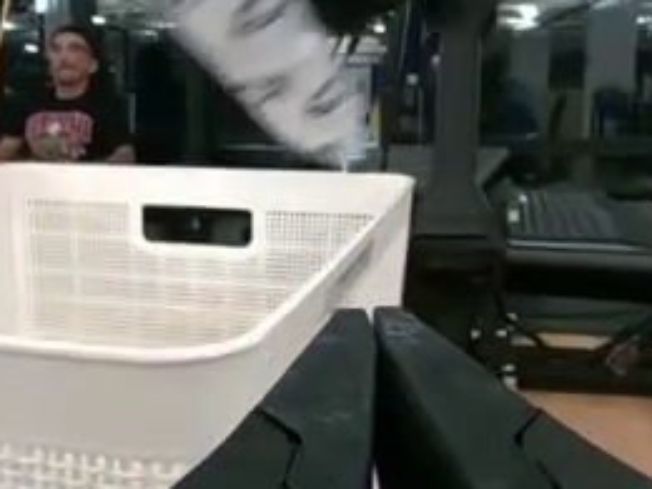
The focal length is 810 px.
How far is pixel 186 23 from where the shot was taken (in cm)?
40.9

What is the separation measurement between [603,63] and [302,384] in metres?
3.574

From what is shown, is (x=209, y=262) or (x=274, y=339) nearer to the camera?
(x=274, y=339)

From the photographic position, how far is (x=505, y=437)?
71 mm

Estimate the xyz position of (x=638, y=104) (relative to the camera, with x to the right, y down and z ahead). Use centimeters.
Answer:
(127.1, -57.8, 338.4)

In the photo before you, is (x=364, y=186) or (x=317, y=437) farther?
(x=364, y=186)

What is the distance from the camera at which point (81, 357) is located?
0.170 m

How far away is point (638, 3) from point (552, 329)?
9.531ft

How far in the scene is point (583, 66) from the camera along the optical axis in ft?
11.124

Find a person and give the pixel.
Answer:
[63,104]

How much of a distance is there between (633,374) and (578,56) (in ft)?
9.453

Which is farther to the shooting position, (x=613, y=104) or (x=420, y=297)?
(x=613, y=104)

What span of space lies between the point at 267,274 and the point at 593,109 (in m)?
3.141

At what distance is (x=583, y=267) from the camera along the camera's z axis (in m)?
0.995

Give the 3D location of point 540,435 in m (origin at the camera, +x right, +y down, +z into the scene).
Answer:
(0.018, 0.016, 0.072)

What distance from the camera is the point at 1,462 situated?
0.181m

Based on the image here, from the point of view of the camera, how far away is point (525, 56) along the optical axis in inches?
134.15

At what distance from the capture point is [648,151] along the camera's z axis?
11.127ft
